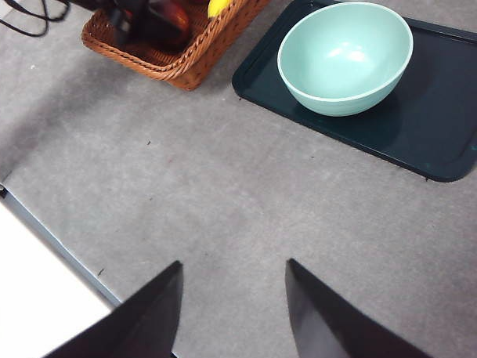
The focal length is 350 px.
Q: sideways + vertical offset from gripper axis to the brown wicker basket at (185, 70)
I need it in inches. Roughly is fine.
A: Left: 2 in, up: 2 in.
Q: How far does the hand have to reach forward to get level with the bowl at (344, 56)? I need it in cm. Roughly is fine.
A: 31 cm.
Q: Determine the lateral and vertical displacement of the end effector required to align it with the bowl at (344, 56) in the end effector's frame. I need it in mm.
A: Right: 121 mm, up: 65 mm.
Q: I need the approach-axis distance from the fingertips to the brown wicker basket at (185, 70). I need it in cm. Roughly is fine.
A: 30 cm.
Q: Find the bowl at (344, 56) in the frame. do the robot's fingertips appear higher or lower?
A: Lower.
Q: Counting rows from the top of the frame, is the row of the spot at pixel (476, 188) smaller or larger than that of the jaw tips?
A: Smaller.
